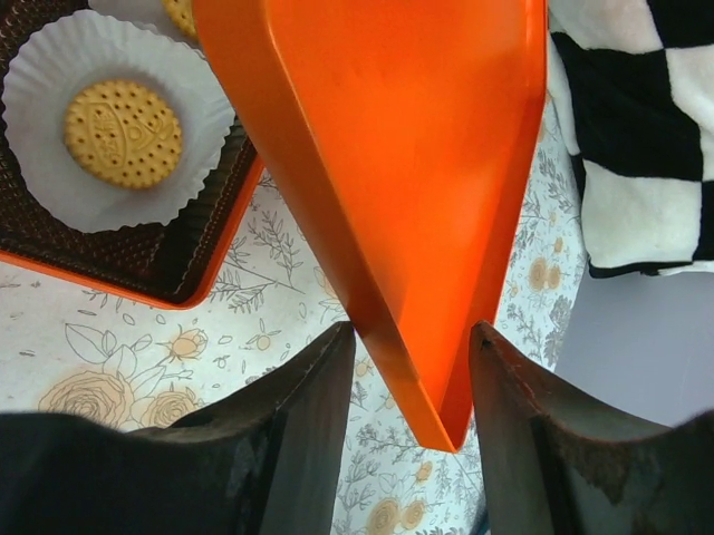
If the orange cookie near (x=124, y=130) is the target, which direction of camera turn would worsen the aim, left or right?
right
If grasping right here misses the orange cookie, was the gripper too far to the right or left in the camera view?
right
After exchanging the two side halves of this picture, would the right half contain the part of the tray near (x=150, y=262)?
yes
